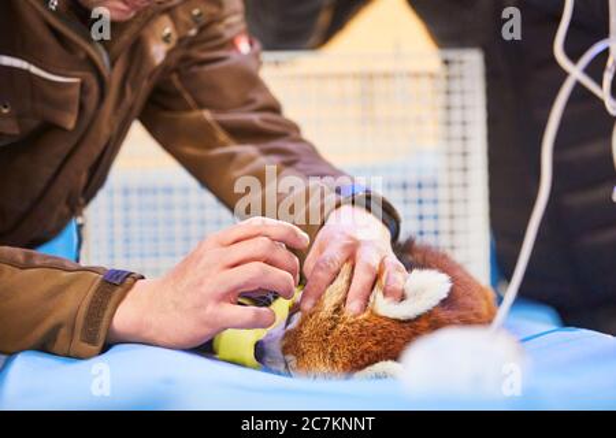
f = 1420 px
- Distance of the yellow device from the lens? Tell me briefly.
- Approximately 3.7 ft.
